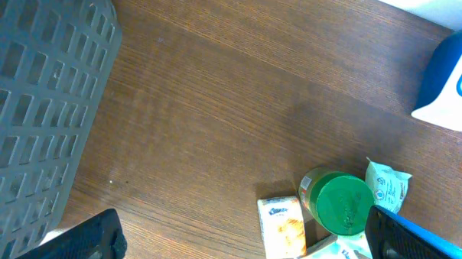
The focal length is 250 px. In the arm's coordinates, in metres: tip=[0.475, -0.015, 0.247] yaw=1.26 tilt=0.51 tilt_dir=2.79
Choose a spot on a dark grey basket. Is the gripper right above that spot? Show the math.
Dark grey basket: pixel (62, 36)
Where the gripper would land: (240, 167)
Offset right in the picture ≈ -0.167 m
Offset up in the picture ≈ 0.129 m
Picture right, in the arm's axes = (cos(yaw), sin(yaw)) = (cos(1.26), sin(1.26)) = (0.306, 0.952)
Picture up, in the arm's axes = (-sin(yaw), cos(yaw)) = (-0.952, 0.306)
Move = offset right * picture right + offset up * picture up = -0.167 * (0.306, 0.952) + 0.129 * (-0.952, 0.306) = (-0.174, -0.120) m
New position = tip + move = (0.475, -0.015) + (-0.174, -0.120) = (0.301, -0.135) m
Distance to move = sqrt((-0.174)^2 + (-0.120)^2) = 0.211 m
Lined up (within 0.02 m)? 0.211 >= 0.02, so no
